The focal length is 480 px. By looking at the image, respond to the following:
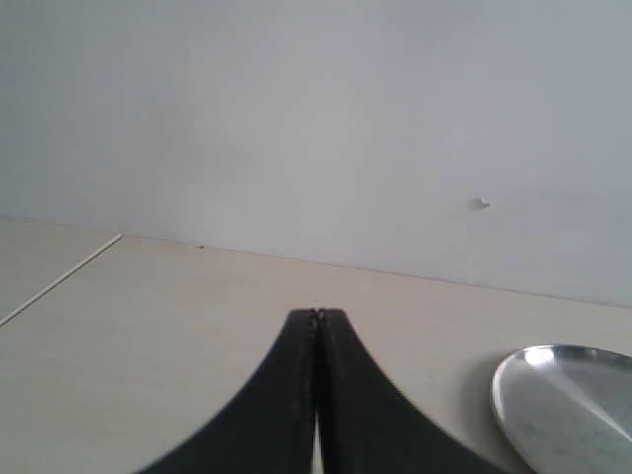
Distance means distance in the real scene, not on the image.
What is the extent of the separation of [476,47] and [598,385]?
38.2cm

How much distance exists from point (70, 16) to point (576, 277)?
735 mm

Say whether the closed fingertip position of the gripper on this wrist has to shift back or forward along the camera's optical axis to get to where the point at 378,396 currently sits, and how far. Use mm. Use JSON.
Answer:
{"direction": "back", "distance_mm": 41}

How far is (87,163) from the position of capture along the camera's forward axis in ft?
2.28

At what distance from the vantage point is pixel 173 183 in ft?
2.26

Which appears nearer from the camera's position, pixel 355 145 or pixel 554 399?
pixel 554 399

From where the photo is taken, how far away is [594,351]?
0.54 metres

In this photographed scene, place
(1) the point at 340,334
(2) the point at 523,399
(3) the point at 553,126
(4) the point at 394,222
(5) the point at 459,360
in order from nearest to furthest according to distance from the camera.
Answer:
(1) the point at 340,334, (2) the point at 523,399, (5) the point at 459,360, (3) the point at 553,126, (4) the point at 394,222

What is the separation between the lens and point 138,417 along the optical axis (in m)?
0.41

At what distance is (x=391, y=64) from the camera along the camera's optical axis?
1.893ft

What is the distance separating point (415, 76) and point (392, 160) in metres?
0.11

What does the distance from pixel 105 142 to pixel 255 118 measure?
0.22 meters

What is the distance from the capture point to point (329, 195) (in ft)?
2.17

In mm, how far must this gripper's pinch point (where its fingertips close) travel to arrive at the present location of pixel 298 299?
496

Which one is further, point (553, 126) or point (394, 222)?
point (394, 222)

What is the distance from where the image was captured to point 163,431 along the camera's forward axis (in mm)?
394

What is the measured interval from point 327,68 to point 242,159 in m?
0.17

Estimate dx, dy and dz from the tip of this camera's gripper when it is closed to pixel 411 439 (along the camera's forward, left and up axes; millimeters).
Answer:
(-54, -11, 2)

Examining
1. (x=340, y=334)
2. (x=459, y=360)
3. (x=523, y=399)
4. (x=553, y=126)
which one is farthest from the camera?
(x=553, y=126)

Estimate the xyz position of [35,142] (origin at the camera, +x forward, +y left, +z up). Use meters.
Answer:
(0.692, 0.393, 0.102)

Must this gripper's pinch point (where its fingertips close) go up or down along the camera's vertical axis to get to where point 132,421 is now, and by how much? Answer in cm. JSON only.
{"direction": "down", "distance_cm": 13.6}

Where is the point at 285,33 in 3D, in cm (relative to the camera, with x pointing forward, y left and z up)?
(57.9, 3.4, 21.6)

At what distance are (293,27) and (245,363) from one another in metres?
0.38

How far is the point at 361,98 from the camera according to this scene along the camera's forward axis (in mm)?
599

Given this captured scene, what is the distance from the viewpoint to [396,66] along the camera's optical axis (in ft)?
1.89

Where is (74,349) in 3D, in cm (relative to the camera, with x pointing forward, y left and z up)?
(48.1, 23.5, -13.1)

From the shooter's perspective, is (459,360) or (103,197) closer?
(459,360)
